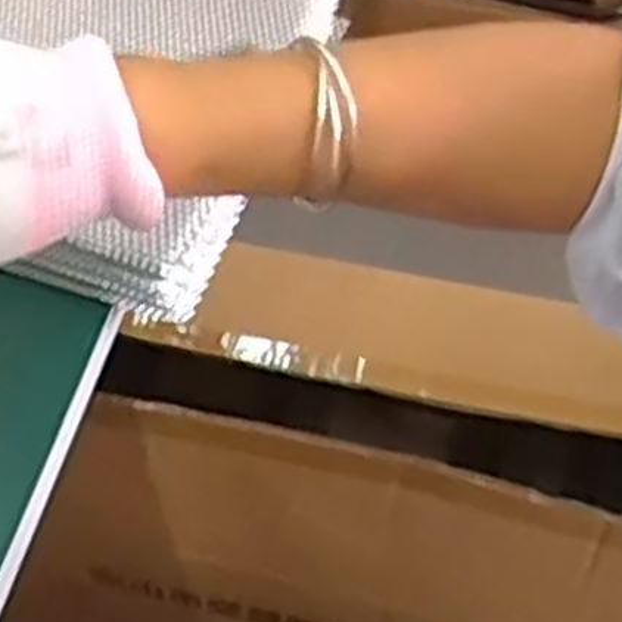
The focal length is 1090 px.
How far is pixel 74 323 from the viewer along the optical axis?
0.56 meters

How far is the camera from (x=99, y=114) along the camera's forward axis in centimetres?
27.3

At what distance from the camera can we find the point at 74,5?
0.72 meters

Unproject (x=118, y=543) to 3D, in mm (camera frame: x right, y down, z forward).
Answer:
(-119, 140, 693)

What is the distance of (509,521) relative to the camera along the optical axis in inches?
23.92

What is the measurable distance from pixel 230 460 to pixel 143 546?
0.352ft

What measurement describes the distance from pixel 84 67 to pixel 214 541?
440 millimetres

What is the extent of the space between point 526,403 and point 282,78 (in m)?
0.47

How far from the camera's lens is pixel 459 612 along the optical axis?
66.9cm

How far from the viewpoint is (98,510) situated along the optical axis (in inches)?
26.55

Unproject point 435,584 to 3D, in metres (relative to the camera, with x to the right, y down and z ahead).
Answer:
(0.069, 0.151, 0.656)

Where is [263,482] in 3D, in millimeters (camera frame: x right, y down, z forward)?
(-28, 94, 631)

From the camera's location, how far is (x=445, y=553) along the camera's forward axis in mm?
636

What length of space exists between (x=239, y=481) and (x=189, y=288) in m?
0.13

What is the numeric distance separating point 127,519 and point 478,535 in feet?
0.68

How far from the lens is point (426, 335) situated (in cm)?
73.4

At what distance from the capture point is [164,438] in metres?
0.62
